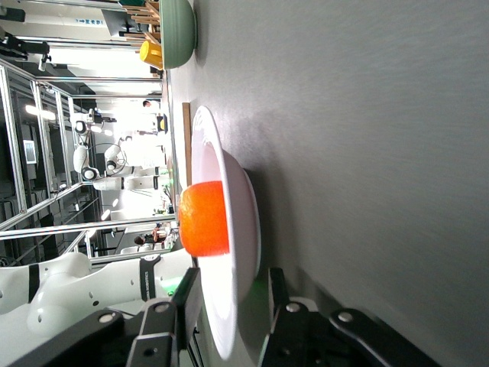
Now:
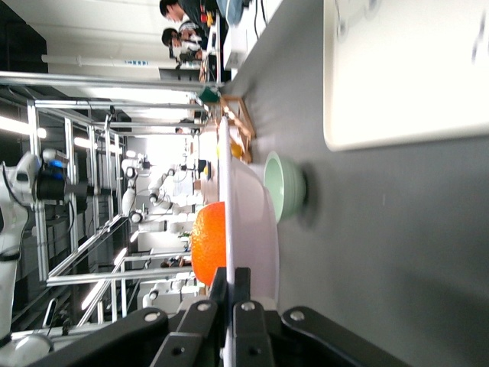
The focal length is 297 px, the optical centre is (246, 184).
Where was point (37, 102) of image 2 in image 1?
out of view
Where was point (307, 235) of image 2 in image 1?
[198, 74]
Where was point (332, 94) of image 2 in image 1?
out of view
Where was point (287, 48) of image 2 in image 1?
out of view
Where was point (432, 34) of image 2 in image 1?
out of view
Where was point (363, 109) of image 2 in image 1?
out of view
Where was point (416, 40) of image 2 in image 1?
out of view
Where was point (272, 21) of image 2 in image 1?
out of view
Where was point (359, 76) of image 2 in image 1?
out of view
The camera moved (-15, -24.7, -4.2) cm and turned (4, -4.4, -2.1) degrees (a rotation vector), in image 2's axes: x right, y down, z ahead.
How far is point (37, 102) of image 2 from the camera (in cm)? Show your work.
Match in image 1: out of view, so can't triangulate
Depth by eye ≈ 185.8 cm
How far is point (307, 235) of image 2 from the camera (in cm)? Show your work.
Match in image 1: (198, 74)
Lens distortion: small
With the camera's turn undone = (198, 74) rotated by (-4, 4.4, 2.1) degrees = (226, 97)
Shift in y = 97 − 235 = -138 px
Pixels from centre = 97 − 184 = -87 px
Depth = (focal length × move down − pixels from centre × move ahead) / shift = (297 × (-24.7) − (-87) × (-4.2)) / (-138) = (-7335.9 − 365.4) / (-138) = -7701.3 / (-138) = 55.8 cm
